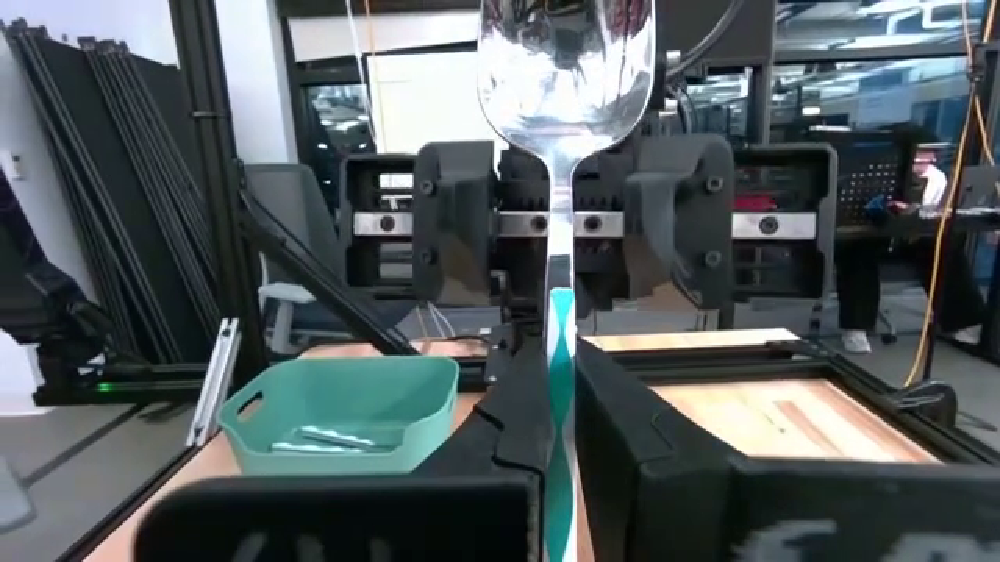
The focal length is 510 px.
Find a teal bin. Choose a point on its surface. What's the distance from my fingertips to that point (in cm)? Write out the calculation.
Where the fingertips would meet: pixel (558, 369), depth: about 10.9 cm
Teal bin: pixel (377, 398), depth: about 56.4 cm
Forward = object depth - fingertip depth = 56.4 - 10.9 = 45.5 cm
Right of the fingertips: about -15.7 cm
Down from the fingertips: about 11.0 cm
Straight-line distance = sqrt(forward^2 + right^2 + down^2) = sqrt(45.5^2 + (-15.7)^2 + 11.0^2) = 49.4 cm
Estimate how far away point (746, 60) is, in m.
3.296
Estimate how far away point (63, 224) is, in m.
2.285
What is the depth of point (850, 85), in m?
3.382
